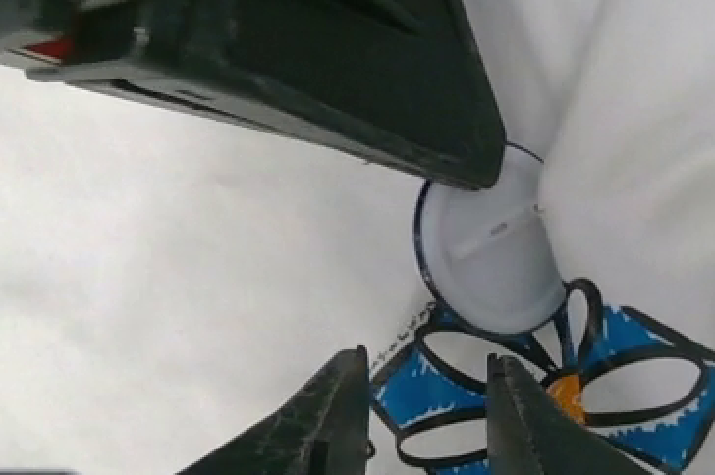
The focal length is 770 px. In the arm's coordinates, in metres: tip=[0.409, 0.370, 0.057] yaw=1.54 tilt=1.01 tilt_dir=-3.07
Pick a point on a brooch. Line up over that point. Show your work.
Brooch: at (486, 254)
Where the gripper would land: (448, 374)
Offset right in the picture ≈ 0.010 m
Offset up in the picture ≈ 0.026 m
Picture right, in the arm's axes = (cos(yaw), sin(yaw)) = (cos(1.54), sin(1.54)) = (0.031, 1.000)
Picture up, in the arm's axes = (-sin(yaw), cos(yaw)) = (-1.000, 0.031)
Move = offset right × picture right + offset up × picture up = 0.010 × (0.031, 1.000) + 0.026 × (-1.000, 0.031) = (-0.026, 0.011) m
Goal = tip + move = (0.409, 0.370) + (-0.026, 0.011) = (0.383, 0.381) m
Length of the move = √((-0.026)² + 0.011²) = 0.028 m
Lined up to begin with (within 0.02 m)? 0.028 ≥ 0.02, so no
